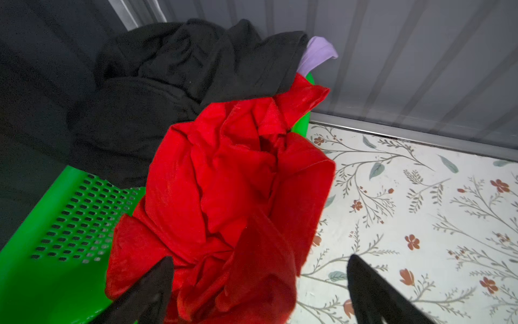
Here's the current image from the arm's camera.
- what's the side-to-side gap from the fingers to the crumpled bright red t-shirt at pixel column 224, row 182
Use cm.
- Left 3.7 cm
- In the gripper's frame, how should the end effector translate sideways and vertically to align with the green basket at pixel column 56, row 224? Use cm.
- Left 22.3 cm, down 6.0 cm
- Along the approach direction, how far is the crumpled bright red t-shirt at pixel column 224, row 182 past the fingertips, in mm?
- 112 mm
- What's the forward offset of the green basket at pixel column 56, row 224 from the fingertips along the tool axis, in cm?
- 9.2 cm
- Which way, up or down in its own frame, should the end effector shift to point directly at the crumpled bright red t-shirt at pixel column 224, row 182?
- Down
